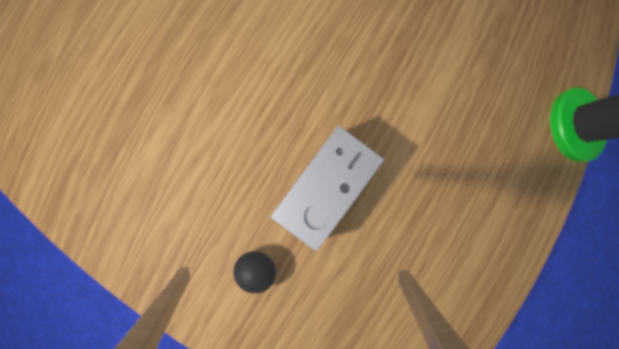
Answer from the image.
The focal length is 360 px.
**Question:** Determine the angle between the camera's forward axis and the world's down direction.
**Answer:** roughly 2 degrees

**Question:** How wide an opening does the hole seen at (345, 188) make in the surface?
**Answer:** roughly 0.009 m

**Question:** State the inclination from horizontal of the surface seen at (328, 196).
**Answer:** roughly 1 degree

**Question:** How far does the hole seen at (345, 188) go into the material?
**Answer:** roughly 0.011 m

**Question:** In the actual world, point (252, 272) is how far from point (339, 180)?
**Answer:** roughly 0.117 m

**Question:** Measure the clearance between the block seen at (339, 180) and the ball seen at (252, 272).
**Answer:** roughly 0.038 m

